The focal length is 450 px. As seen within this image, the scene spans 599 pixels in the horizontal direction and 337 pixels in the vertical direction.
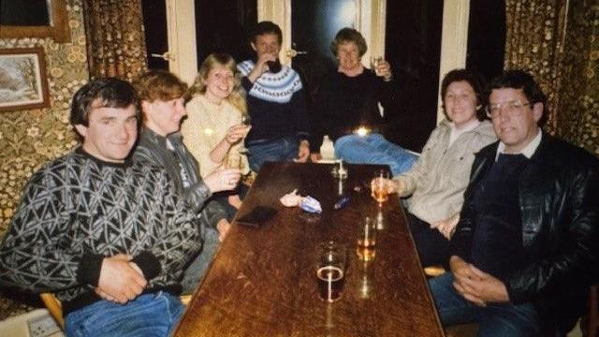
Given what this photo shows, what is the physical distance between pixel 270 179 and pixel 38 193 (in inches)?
59.0

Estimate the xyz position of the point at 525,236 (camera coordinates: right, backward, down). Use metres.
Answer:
(1.13, -2.24, 0.34)

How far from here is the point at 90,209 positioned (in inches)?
78.9

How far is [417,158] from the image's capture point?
11.8ft

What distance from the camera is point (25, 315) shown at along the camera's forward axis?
3.36 m

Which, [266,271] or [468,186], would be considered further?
[468,186]

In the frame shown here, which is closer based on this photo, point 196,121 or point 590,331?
point 590,331

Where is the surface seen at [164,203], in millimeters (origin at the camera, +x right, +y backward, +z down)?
(-675, -2232, 175)

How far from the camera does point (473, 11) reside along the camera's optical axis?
4570mm

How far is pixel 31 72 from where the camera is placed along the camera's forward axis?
3.09m

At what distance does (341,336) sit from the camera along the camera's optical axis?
1.40 metres

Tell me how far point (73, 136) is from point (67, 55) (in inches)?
22.9

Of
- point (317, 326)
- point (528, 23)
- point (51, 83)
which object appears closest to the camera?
point (317, 326)

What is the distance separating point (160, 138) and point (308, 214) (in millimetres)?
1040

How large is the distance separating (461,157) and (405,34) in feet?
8.39

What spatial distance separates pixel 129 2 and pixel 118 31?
26 centimetres

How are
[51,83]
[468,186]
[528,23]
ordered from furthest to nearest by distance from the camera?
[528,23] > [51,83] > [468,186]

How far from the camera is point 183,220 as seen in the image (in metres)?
2.28

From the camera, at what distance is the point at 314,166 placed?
3.43 meters

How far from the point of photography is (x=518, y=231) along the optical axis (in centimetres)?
230

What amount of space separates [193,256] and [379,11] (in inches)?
144

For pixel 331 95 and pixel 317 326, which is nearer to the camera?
pixel 317 326

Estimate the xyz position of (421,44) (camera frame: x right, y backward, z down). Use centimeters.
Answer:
(136, -500, -138)
